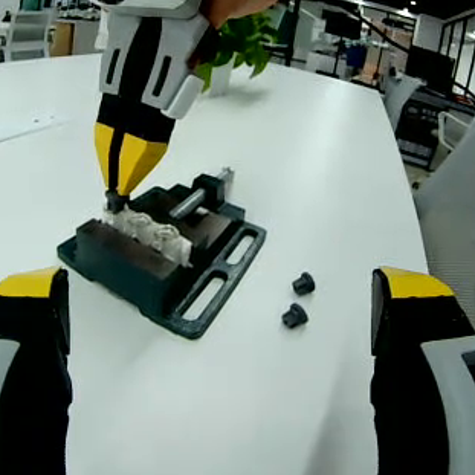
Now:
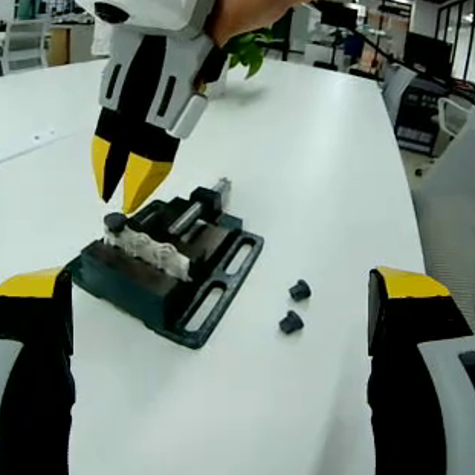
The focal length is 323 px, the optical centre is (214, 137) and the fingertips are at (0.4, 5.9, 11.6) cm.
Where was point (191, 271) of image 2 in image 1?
[192, 256]
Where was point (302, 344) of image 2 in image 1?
[305, 339]
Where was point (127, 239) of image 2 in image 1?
[126, 218]
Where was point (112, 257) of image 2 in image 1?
[109, 237]
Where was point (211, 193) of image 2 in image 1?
[215, 180]
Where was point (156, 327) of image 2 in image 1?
[153, 314]
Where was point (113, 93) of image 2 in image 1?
[113, 79]
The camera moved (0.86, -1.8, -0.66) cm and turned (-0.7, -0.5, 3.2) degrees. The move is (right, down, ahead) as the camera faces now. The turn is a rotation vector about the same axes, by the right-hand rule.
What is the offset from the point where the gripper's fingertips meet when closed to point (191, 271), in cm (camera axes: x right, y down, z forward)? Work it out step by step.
Same point in image 1: (192, 256)
Lens distortion: too large to triangulate
Depth by eye ~ 23.9 cm
Right of the camera ~ -1.8 cm
Down from the camera ~ 10.6 cm
Offset = (right, down, depth) - fingertips = (-1.8, 10.6, 23.9) - (0.4, 5.9, 11.6) = (-2.2, 4.7, 12.3) cm
Between the fingers? no
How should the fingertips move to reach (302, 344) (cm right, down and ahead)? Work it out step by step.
Same point in image 1: (305, 339)
Lens distortion: too large to triangulate
Depth by eye ~ 20.8 cm
Right of the camera ~ 6.9 cm
Down from the camera ~ 16.3 cm
Offset = (right, down, depth) - fingertips = (6.9, 16.3, 20.8) - (0.4, 5.9, 11.6) = (6.5, 10.4, 9.2) cm
Between the fingers? no
